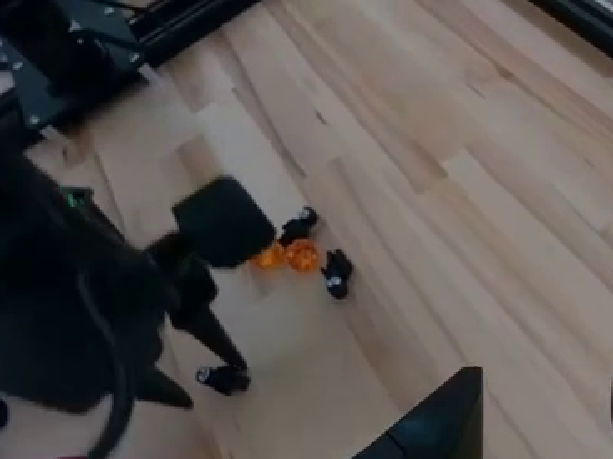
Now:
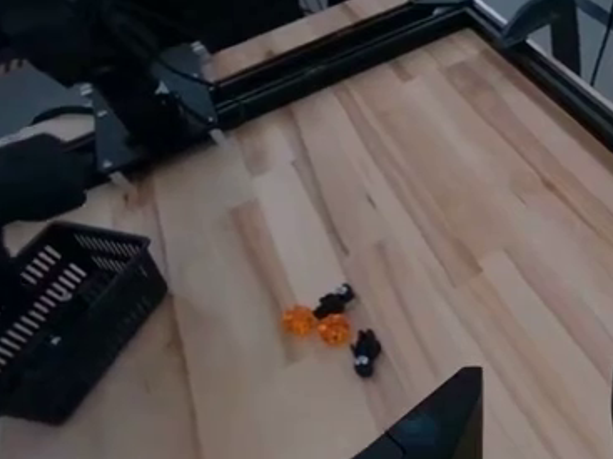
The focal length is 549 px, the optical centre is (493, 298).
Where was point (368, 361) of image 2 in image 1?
[341, 281]
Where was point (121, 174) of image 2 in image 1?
[53, 128]
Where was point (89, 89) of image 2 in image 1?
out of view
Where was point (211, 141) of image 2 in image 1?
[142, 79]
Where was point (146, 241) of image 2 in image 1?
[88, 190]
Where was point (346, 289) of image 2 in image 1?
[308, 212]
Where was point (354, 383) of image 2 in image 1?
[331, 306]
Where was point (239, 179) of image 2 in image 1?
[180, 116]
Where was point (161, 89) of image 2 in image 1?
[74, 27]
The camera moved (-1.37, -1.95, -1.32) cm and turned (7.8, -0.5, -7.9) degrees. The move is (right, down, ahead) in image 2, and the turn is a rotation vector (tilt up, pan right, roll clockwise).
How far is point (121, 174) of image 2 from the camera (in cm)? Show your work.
Match in image 1: (53, 128)
Lens distortion: too large to triangulate
Depth ~ 55.1 cm
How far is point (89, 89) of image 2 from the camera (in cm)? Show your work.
Match in image 1: out of view, so can't triangulate
Depth ~ 67.6 cm
